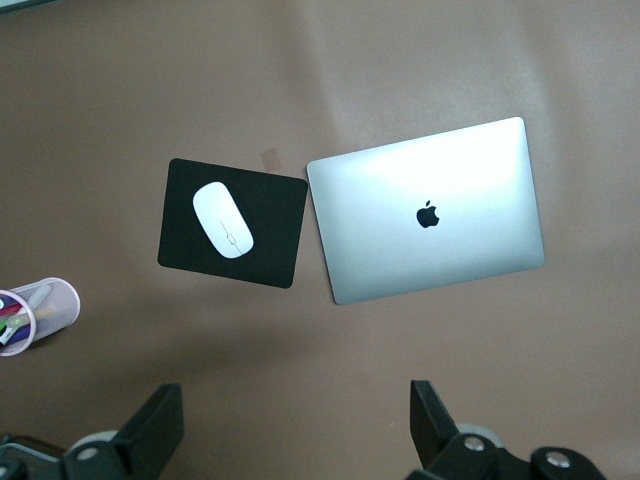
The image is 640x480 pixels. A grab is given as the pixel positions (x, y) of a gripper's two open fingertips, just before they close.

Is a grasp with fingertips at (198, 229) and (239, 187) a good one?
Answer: Yes

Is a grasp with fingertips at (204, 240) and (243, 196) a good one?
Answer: Yes

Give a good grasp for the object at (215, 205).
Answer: [[202, 231], [247, 207]]

